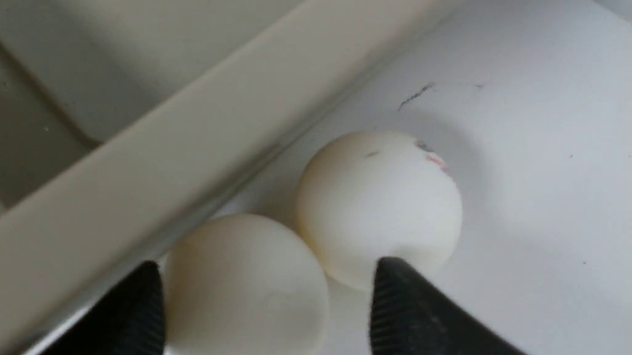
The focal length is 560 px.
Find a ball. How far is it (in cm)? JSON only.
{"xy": [377, 204], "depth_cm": 12.3}
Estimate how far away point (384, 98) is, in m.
0.18
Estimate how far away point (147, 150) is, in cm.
7.2
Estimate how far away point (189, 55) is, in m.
0.19
